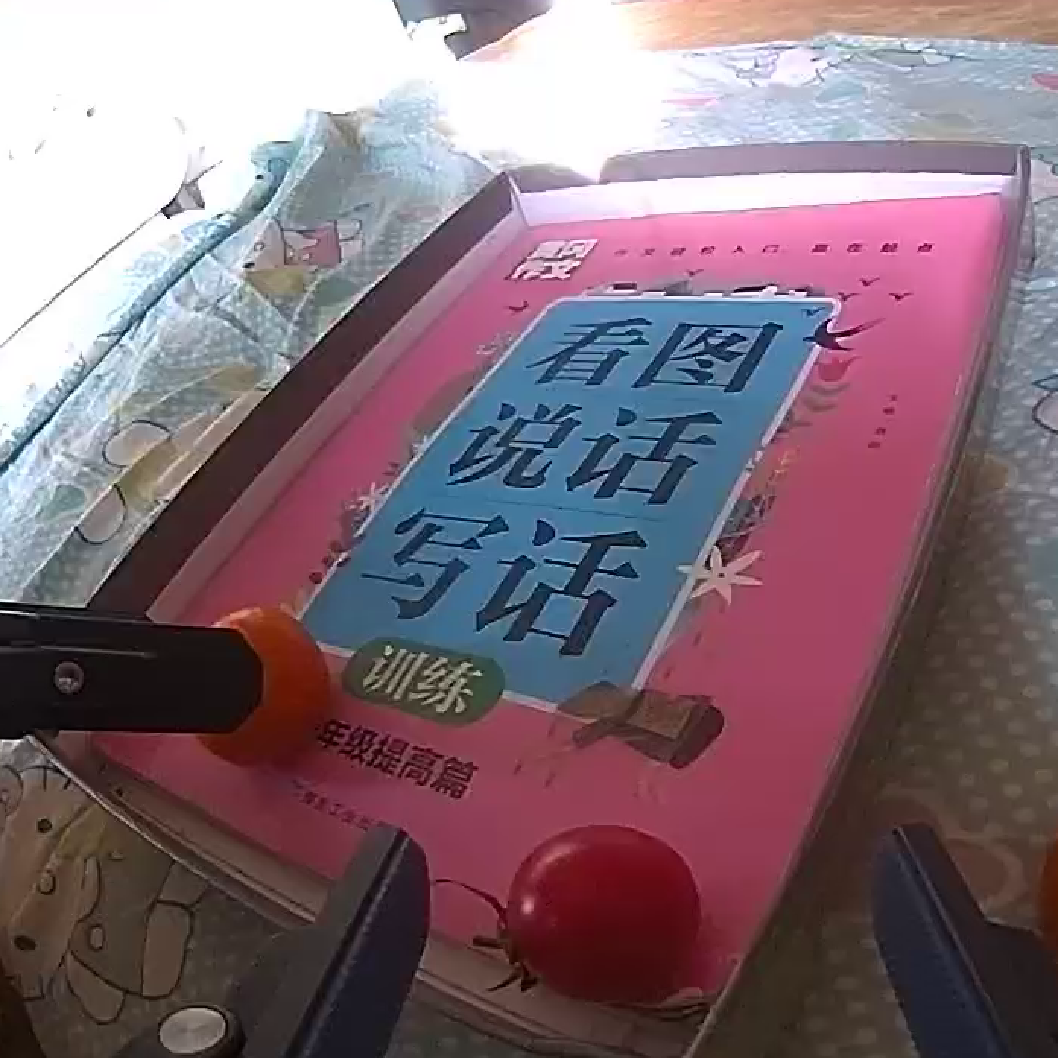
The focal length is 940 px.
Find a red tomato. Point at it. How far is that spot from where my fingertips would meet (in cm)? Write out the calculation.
Where the fingertips would meet: pixel (665, 860), depth ≈ 12.9 cm
Red tomato: pixel (604, 912), depth ≈ 14.5 cm
Forward = object depth - fingertip depth = 14.5 - 12.9 = 1.6 cm
Right of the fingertips ≈ -1.0 cm
Down from the fingertips ≈ 1.4 cm
Distance = sqrt(forward^2 + right^2 + down^2) = sqrt(1.6^2 + (-1.0)^2 + 1.4^2) = 2.3 cm
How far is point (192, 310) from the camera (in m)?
0.448
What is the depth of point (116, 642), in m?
0.132
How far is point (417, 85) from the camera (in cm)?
60.3
